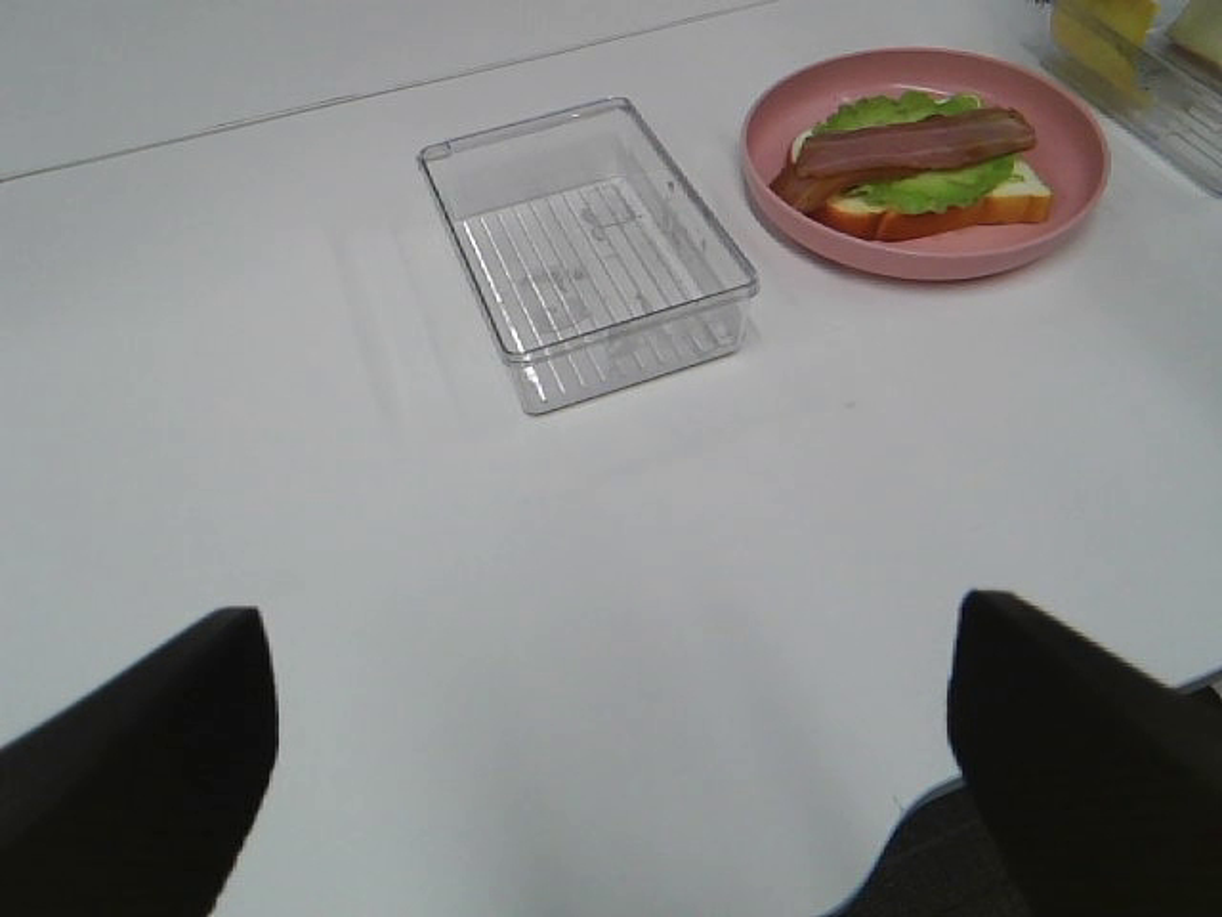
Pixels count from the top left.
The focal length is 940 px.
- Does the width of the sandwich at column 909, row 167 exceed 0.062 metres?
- Yep.
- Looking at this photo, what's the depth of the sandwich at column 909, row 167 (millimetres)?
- Somewhere near 537 millimetres.
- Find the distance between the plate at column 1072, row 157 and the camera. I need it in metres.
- 0.561 metres from the camera.
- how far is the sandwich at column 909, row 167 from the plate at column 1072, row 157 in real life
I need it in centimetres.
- approx 10.6 centimetres
